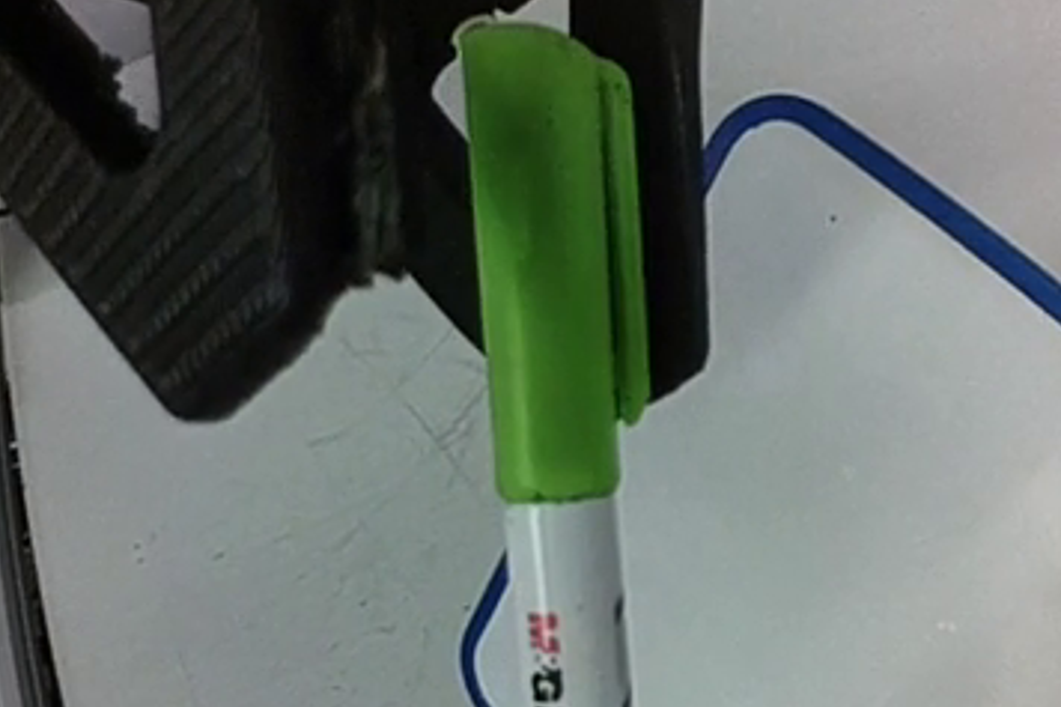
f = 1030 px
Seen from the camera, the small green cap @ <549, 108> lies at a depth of 83 millimeters.
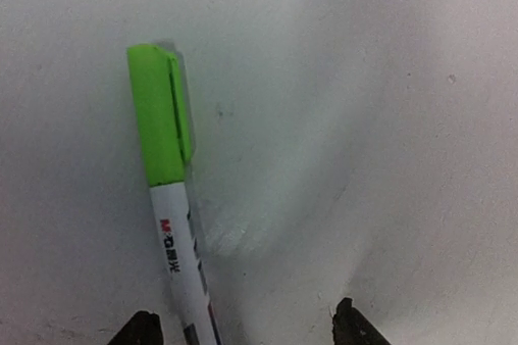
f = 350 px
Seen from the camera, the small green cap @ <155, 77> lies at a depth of 99 millimeters.
